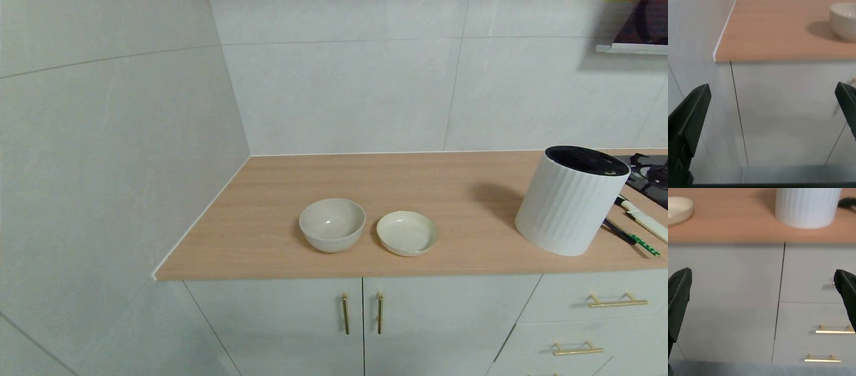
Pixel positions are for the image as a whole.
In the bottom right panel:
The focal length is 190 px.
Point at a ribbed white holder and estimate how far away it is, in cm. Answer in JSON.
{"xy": [808, 198], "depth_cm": 36.1}
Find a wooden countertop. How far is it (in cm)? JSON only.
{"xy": [734, 230], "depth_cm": 41.5}
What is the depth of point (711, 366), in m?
0.933
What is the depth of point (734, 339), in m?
0.772
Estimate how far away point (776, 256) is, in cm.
44.5
